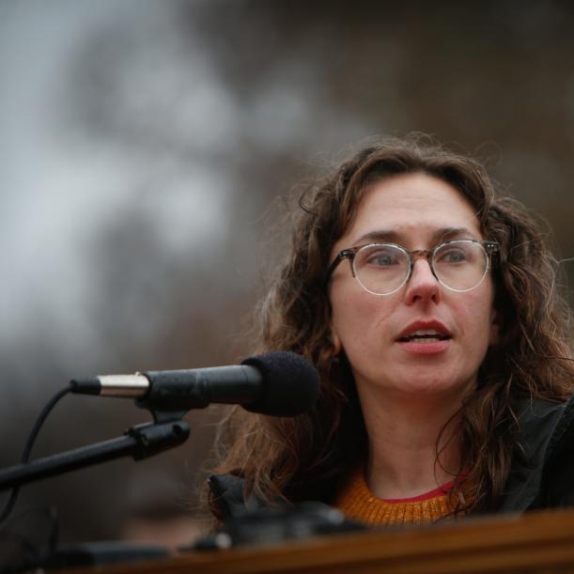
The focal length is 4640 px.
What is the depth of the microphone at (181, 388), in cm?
360.0
